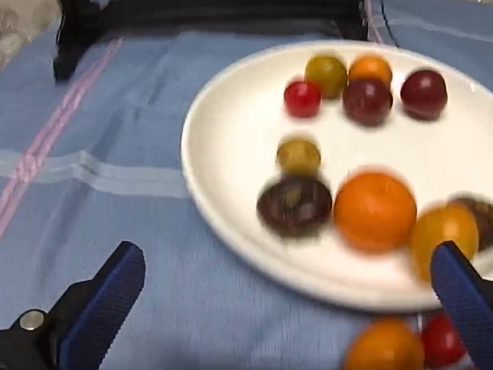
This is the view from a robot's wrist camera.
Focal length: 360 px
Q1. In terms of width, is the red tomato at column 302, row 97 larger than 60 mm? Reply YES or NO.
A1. NO.

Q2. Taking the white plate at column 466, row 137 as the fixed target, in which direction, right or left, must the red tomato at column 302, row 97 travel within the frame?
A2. right

